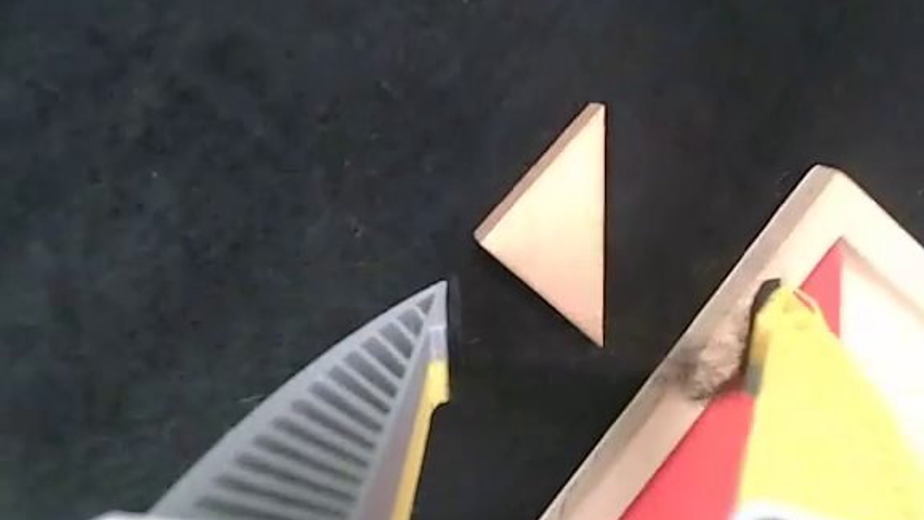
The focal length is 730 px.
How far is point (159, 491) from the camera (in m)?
0.138
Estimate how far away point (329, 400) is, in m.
0.098
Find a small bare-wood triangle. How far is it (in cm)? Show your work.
Pixel: (554, 228)
Edges: (480, 223), (605, 224)
Apparent span = √((605 − 480)² + (224 − 223)²) = 125 px
True span ≈ 2.6 cm
Distance = focal length × true span / apparent span = 730 × 2.6 / 125 = 15.2 cm
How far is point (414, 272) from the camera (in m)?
0.142
